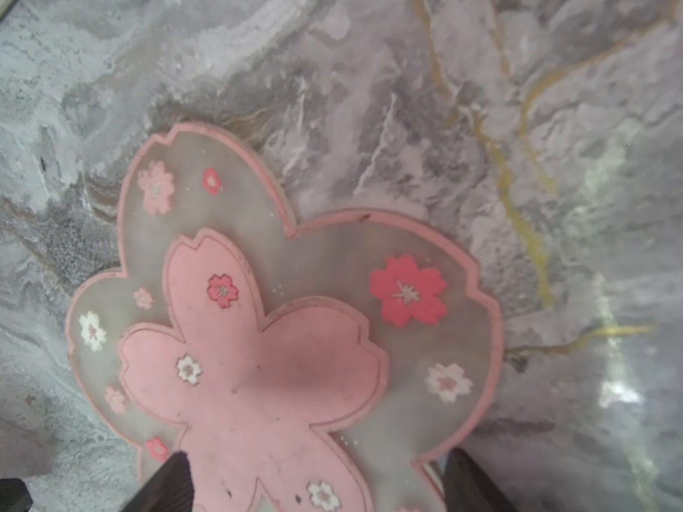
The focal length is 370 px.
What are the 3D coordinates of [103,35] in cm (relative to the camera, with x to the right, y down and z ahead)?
(-7.4, -6.4, 10.9)

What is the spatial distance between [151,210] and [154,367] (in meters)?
0.054

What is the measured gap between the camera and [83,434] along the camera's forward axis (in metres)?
0.151

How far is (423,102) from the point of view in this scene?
0.277 feet

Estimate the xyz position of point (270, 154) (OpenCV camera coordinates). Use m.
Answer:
(-0.020, -0.025, 0.099)

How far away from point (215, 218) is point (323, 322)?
43mm

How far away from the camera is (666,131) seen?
0.238ft

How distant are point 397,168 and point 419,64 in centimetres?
2.1

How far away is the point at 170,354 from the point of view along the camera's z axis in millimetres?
124

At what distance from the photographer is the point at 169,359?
12.4 centimetres

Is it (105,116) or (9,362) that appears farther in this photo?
(9,362)

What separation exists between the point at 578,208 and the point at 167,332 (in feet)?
0.398

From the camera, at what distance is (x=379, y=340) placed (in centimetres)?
9.8

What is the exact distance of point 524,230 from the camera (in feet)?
0.271

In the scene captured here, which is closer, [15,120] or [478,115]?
[478,115]

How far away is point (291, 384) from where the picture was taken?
4.29 inches

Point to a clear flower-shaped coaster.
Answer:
(269, 374)

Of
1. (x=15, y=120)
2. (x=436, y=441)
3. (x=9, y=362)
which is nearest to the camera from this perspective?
(x=436, y=441)
